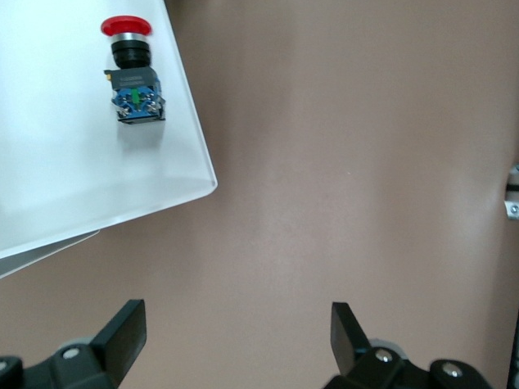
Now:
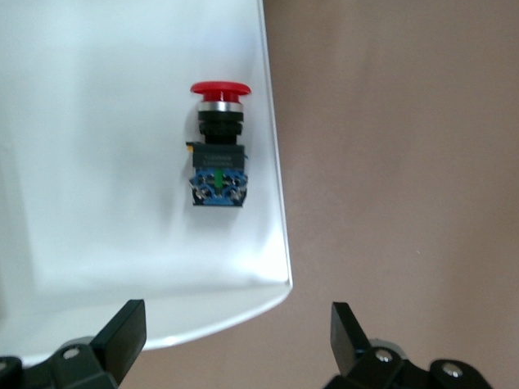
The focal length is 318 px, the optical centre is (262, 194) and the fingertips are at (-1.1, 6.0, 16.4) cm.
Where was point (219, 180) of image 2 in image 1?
[136, 98]
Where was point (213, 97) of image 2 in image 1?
[119, 30]
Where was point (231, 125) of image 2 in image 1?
[138, 51]
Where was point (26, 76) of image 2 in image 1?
out of view
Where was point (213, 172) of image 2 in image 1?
[130, 91]
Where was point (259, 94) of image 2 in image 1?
[162, 35]
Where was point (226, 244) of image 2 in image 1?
[157, 161]
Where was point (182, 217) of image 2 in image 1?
[117, 143]
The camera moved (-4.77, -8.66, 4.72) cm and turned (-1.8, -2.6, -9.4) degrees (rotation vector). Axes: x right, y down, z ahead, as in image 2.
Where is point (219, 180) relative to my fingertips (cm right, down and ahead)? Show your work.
Same point in image 1: (136, 98)
Lens distortion: small
With the camera's turn undone = (136, 98) rotated by (1.8, 2.6, 9.4) degrees = (169, 71)
Shift in y = 71 - 180 = -109 px
Pixels from centre = 71 - 194 = -123 px
Depth = (focal length * move down - pixels from centre * move ahead) / shift = (318 * (-8.66) - (-123) * 4.72) / (-109) = (-2753.88 - (-580.56)) / (-109) = -2173.32 / (-109) = 19.9 cm
Right of the camera = (x - centre x) * depth / focal length = (219 - 262) * 19.9 / 318 = -2.7 cm
Down from the camera = (y - centre y) * depth / focal length = (180 - 194) * 19.9 / 318 = -0.9 cm
From the fingertips = (right, down, depth) - fingertips = (-2.7, -0.9, 19.9) - (-1.1, 6.0, 16.4) = (-1.6, -6.9, 3.5) cm
Between the fingers? no
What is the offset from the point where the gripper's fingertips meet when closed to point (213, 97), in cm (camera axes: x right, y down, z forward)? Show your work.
Same point in image 1: (119, 30)
Lens distortion: small
With the camera's turn undone = (119, 30) rotated by (1.8, 2.6, 9.4) degrees = (163, 0)
Shift in y = 0 - 97 = -97 px
Pixels from centre = 0 - 194 = -194 px
Depth = (focal length * move down - pixels from centre * move ahead) / shift = (318 * (-8.66) - (-194) * 4.72) / (-97) = (-2753.88 - (-915.68)) / (-97) = -1838.2 / (-97) = 19.0 cm
Right of the camera = (x - centre x) * depth / focal length = (213 - 262) * 19.0 / 318 = -2.9 cm
Down from the camera = (y - centre y) * depth / focal length = (97 - 194) * 19.0 / 318 = -5.8 cm
From the fingertips = (right, down, depth) - fingertips = (-2.9, -5.8, 19.0) - (-1.1, 6.0, 16.4) = (-1.8, -11.8, 2.6) cm
Between the fingers? no
